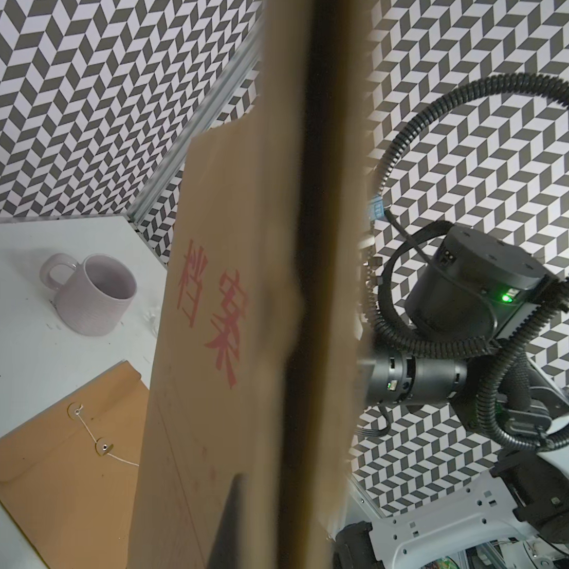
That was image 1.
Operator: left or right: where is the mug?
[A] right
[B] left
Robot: B
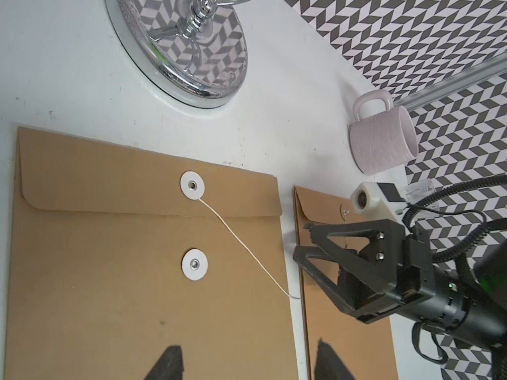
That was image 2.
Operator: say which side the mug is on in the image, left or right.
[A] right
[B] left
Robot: A
